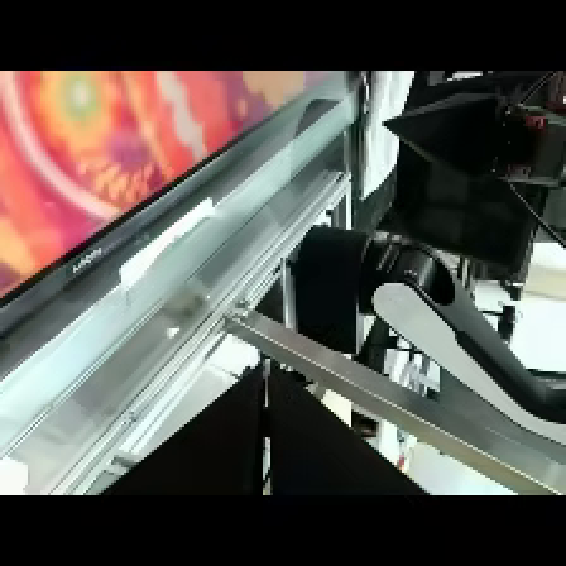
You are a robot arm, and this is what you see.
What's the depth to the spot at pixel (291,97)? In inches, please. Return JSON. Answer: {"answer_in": 24.7}
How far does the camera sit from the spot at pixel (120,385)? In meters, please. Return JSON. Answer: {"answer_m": 0.432}
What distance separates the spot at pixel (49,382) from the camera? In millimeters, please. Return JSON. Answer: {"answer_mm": 362}
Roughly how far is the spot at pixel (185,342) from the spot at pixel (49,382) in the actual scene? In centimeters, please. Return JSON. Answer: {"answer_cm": 15.9}
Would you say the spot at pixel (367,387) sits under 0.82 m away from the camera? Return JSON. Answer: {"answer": true}
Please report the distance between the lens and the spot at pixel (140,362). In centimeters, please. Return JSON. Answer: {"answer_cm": 45.2}
